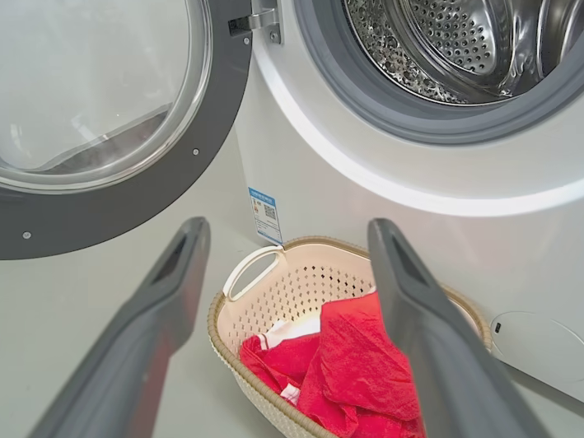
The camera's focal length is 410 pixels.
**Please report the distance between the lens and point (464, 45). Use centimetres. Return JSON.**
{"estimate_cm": 72.9}

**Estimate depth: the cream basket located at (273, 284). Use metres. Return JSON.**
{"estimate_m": 0.561}

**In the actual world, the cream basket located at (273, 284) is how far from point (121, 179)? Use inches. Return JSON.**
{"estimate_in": 9.7}

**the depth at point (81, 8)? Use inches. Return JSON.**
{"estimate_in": 13.5}

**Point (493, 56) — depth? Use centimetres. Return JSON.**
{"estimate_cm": 70.2}

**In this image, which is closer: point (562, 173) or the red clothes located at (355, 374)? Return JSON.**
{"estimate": "point (562, 173)"}

